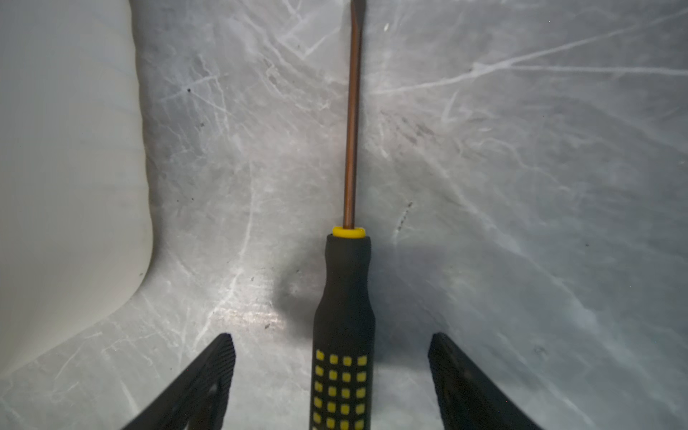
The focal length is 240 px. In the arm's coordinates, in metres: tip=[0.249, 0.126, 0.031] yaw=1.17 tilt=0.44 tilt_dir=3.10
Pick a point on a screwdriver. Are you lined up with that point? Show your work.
Screwdriver: pixel (343, 335)
Spot straight below the gripper: (335, 346)
Error right in the image ≈ 0.003 m
Error up in the image ≈ 0.007 m
Image right, in the arm's axes = (cos(yaw), sin(yaw)) = (cos(1.17), sin(1.17)) = (0.390, 0.921)
Image up, in the arm's axes = (-sin(yaw), cos(yaw)) = (-0.921, 0.390)
Move = error right × image right + error up × image up = 0.003 × (0.390, 0.921) + 0.007 × (-0.921, 0.390) = (-0.005, 0.005) m
Target = tip + move = (0.249, 0.126) + (-0.005, 0.005) = (0.244, 0.131) m
Distance to move = √((-0.005)² + 0.005²) = 0.007 m
Lined up (within 0.02 m)? 0.007 < 0.02, so yes
